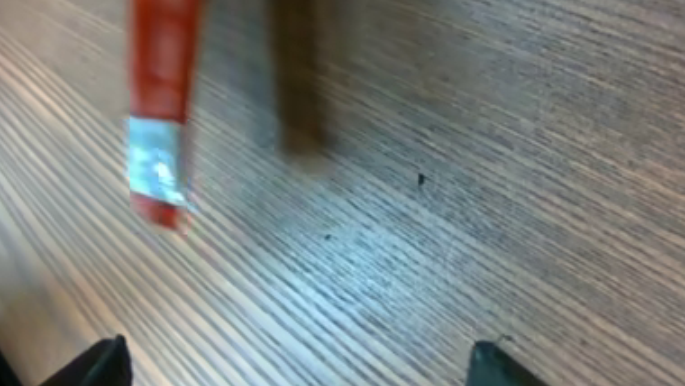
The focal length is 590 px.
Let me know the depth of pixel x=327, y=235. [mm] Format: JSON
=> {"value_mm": 188}
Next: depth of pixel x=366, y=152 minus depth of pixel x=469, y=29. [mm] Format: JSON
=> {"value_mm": 27}
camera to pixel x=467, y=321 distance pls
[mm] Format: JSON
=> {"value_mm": 162}
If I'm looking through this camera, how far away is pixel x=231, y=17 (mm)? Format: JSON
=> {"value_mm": 198}
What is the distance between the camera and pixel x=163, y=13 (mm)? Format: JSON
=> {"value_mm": 159}
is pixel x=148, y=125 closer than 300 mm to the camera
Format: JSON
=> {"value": true}
